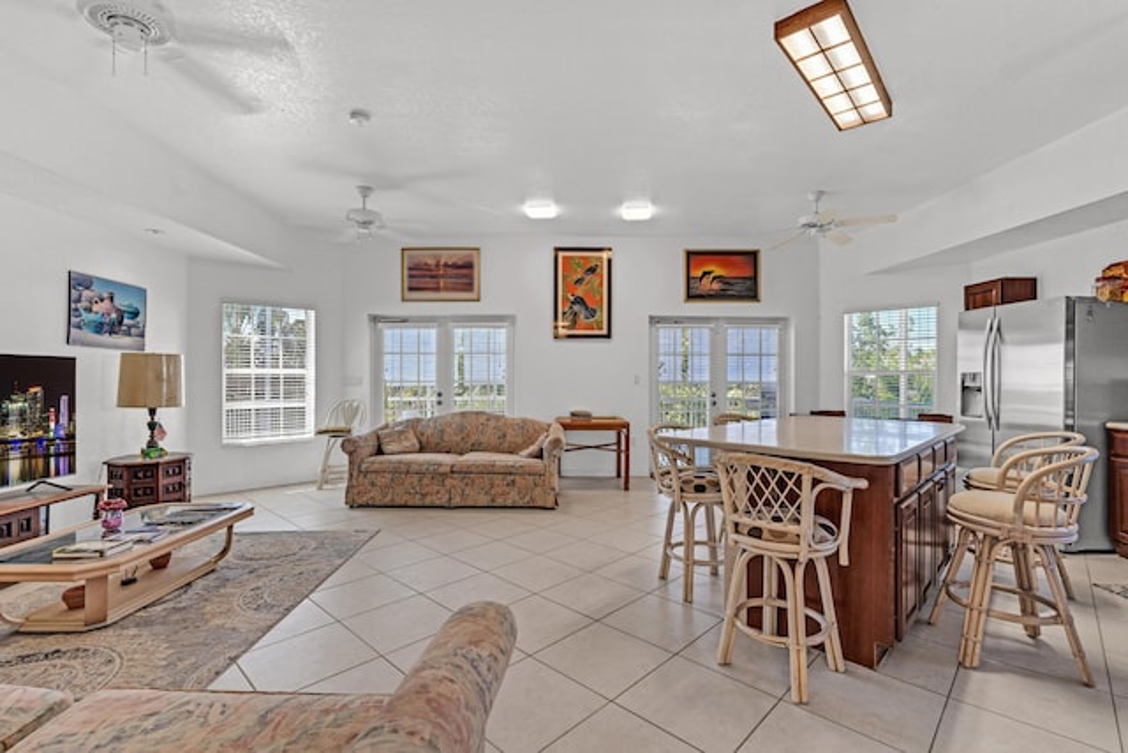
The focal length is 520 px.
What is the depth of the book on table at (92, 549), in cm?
248.8
